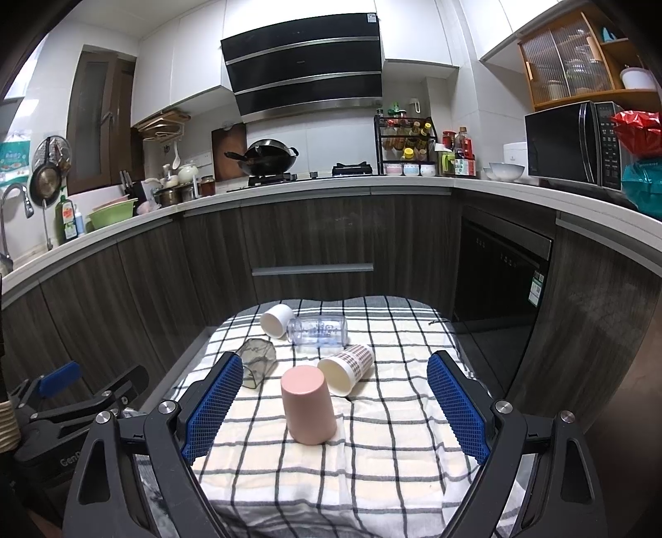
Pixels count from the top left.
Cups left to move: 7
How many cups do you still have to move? 7 cups
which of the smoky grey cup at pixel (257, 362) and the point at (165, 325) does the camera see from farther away The point at (165, 325), it's more distant.
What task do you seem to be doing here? I seem to be picking up or sorting cups on a cloth-covered surface.
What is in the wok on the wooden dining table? The wok is on the stove, not a table.
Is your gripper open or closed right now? My gripper is open.
